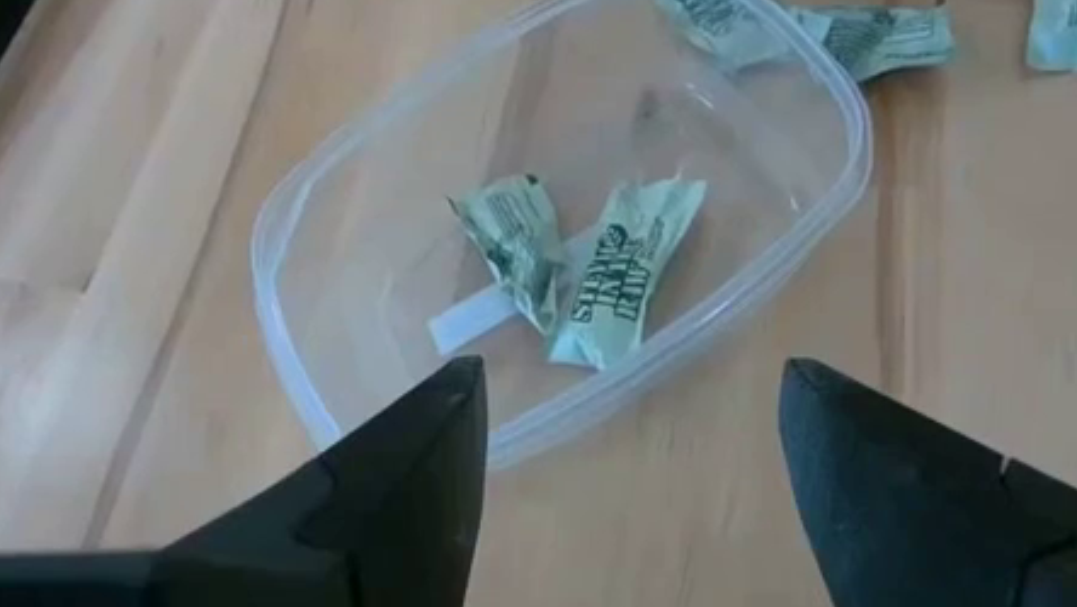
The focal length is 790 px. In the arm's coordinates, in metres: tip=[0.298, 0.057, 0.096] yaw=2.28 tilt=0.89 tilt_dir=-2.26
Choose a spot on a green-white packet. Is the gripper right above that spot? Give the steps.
Green-white packet: at (646, 219)
Where the gripper would land: (690, 525)
Offset right in the image ≈ -0.005 m
Offset up in the image ≈ 0.079 m
Image right, in the arm's axes = (cos(yaw), sin(yaw)) = (cos(2.28), sin(2.28)) = (-0.651, 0.759)
Image up, in the arm's axes = (-sin(yaw), cos(yaw)) = (-0.759, -0.651)
Move = offset right × image right + offset up × image up = -0.005 × (-0.651, 0.759) + 0.079 × (-0.759, -0.651) = (-0.057, -0.055) m
Target = tip + move = (0.298, 0.057) + (-0.057, -0.055) = (0.241, 0.002) m
Length of the move = √((-0.057)² + (-0.055)²) = 0.079 m
Lined up (within 0.02 m)? 0.079 ≥ 0.02, so no
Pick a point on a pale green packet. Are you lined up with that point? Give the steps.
Pale green packet: at (728, 32)
Where the gripper would land: (690, 525)
Offset right in the image ≈ 0.024 m
Offset up in the image ≈ 0.140 m
Image right, in the arm's axes = (cos(yaw), sin(yaw)) = (cos(2.28), sin(2.28)) = (-0.651, 0.759)
Image up, in the arm's axes = (-sin(yaw), cos(yaw)) = (-0.759, -0.651)
Move = offset right × image right + offset up × image up = 0.024 × (-0.651, 0.759) + 0.140 × (-0.759, -0.651) = (-0.122, -0.073) m
Target = tip + move = (0.298, 0.057) + (-0.122, -0.073) = (0.176, -0.016) m
Length of the move = √((-0.122)² + (-0.073)²) = 0.142 m
Lined up (within 0.02 m)? 0.142 ≥ 0.02, so no
